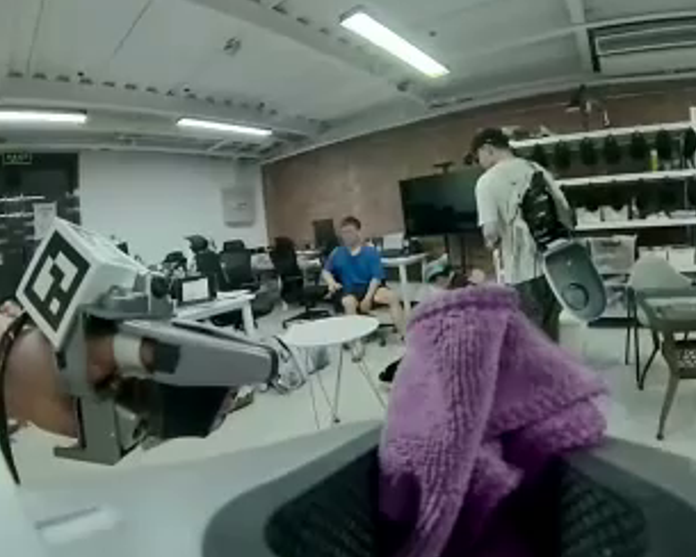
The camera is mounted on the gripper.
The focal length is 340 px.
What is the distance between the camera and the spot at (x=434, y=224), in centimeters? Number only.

394.8

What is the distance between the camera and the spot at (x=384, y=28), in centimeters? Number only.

205.5

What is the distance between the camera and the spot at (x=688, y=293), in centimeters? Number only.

129.8

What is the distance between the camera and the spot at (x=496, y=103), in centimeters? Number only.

352.8

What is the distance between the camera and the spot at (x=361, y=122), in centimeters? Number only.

478.5

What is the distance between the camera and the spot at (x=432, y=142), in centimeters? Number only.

422.0

